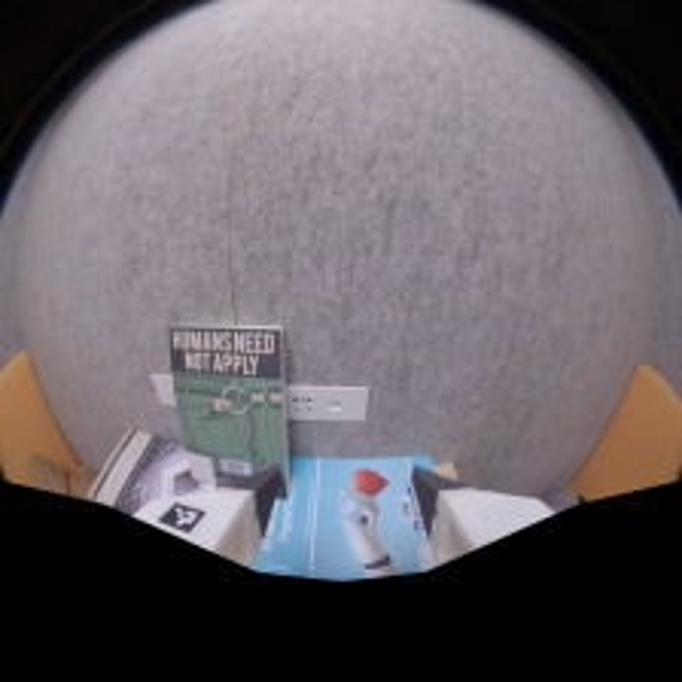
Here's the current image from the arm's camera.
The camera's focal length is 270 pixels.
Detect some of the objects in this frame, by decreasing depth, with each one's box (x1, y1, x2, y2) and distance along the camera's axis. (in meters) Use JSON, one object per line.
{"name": "white power outlet", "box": [152, 374, 177, 405], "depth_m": 0.311}
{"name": "white power outlet", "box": [286, 384, 368, 420], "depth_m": 0.308}
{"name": "green book", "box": [170, 326, 289, 490], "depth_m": 0.264}
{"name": "blue book", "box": [253, 454, 435, 582], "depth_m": 0.261}

